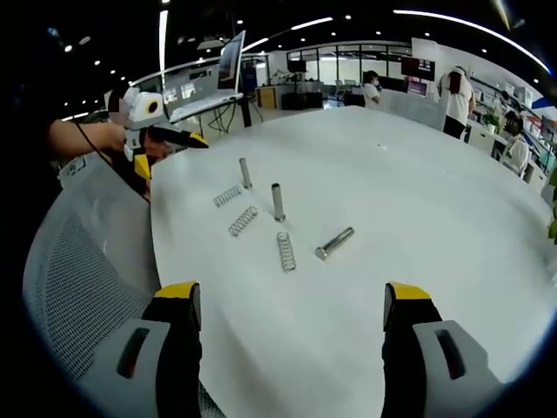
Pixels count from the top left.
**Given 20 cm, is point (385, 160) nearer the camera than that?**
No

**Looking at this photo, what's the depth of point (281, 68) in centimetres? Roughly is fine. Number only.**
458

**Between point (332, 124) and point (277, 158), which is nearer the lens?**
point (277, 158)

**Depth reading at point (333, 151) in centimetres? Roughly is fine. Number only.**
44

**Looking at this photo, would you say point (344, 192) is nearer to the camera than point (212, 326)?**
No

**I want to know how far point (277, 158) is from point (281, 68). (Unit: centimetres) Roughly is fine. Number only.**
589

